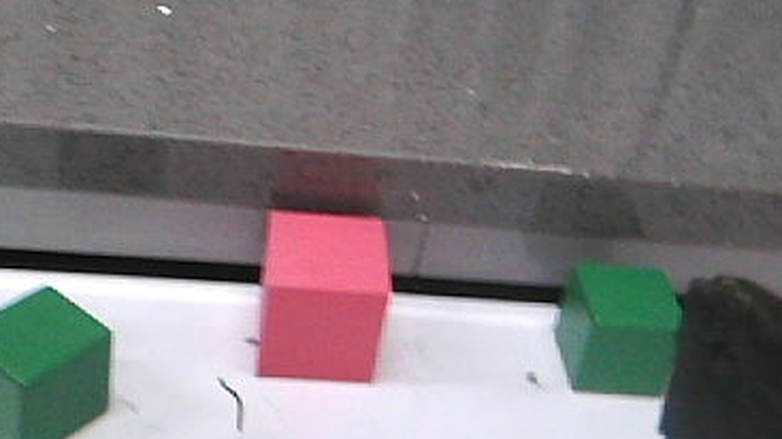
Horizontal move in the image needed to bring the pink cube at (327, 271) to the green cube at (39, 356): left.
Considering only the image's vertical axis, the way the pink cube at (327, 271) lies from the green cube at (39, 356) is up.
